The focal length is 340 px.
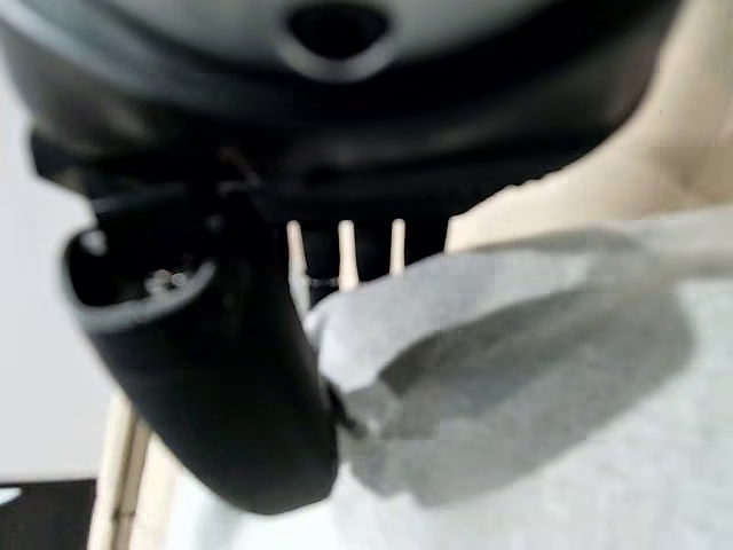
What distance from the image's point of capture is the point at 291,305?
0.269 ft

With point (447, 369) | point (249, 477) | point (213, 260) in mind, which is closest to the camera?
point (213, 260)

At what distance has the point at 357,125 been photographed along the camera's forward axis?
50 millimetres

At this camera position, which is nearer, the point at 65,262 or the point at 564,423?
the point at 65,262

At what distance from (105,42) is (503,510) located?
126 mm

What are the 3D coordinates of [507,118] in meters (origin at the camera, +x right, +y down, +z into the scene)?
(0.021, -0.025, 0.051)

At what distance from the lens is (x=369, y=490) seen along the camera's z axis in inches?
4.30

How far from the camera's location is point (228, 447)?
8.1 centimetres

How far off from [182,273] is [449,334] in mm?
91

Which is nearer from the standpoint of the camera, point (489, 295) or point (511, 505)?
point (511, 505)

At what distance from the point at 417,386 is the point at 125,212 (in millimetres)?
98

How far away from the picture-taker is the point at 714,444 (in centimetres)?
8.6

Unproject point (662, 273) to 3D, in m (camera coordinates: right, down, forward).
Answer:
(0.110, -0.005, 0.128)

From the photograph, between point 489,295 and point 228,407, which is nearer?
point 228,407

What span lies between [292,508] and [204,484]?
0.03 meters

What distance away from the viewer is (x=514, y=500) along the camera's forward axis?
9.6 cm

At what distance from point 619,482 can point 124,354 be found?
0.394ft

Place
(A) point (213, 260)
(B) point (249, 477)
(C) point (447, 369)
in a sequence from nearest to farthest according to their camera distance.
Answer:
(A) point (213, 260), (B) point (249, 477), (C) point (447, 369)

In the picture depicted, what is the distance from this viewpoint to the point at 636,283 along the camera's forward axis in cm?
12.7

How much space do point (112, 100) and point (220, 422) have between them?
62mm

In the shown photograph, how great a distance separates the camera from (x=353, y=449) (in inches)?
4.57

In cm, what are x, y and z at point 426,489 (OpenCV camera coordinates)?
(1.8, 6.0, 10.3)

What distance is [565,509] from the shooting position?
92mm
